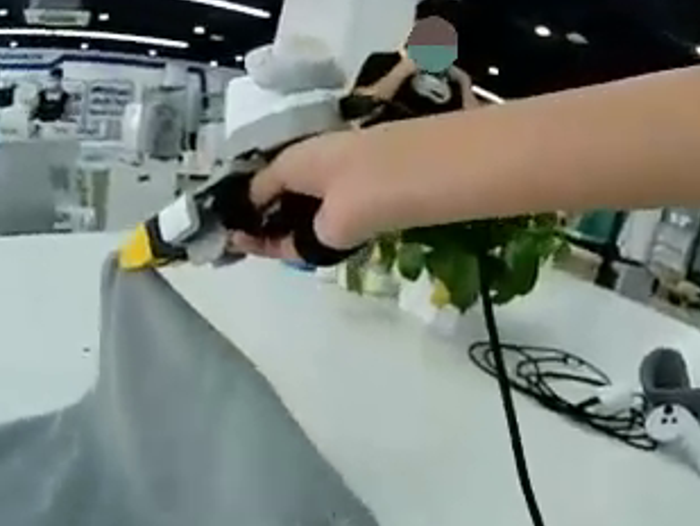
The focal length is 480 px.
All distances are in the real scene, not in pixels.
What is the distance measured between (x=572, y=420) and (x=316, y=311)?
413mm

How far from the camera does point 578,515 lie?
1.158 ft

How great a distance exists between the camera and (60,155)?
212.9 centimetres

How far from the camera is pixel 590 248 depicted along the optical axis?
1.78 m

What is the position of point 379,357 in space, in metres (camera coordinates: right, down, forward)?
(0.038, 0.122, 0.620)

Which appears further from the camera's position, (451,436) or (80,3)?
(80,3)

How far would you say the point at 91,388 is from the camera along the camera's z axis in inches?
15.52

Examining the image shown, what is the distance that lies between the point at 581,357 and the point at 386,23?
3079mm

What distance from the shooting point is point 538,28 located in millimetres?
3840

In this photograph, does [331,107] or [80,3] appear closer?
[331,107]

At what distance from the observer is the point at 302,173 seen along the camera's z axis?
0.25 meters

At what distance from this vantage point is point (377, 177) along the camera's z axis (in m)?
0.22

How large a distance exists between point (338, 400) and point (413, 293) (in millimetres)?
348

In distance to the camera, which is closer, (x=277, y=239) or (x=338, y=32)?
(x=277, y=239)

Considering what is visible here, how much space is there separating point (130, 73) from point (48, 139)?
4.13 m

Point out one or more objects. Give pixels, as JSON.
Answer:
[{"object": "thin black cable", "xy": [538, 382]}, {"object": "leafy green potted plant", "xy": [485, 259]}]

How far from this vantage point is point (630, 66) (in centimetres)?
382.5

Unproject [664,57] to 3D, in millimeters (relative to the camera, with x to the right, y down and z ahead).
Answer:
(2784, -2012, 3410)
